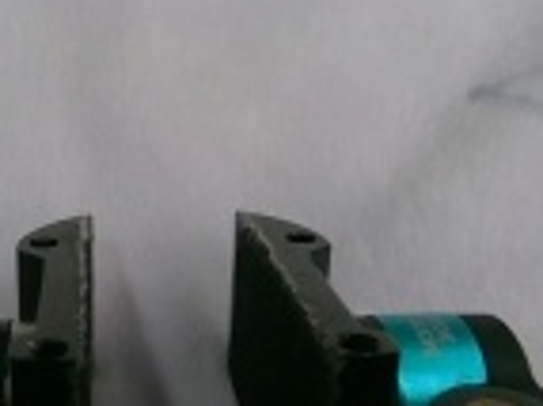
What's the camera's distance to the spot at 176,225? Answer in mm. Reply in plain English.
Estimated at 138 mm.
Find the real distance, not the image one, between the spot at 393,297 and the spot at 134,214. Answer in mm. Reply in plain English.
It's about 43 mm.
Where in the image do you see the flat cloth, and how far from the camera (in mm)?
263,51, 166 mm
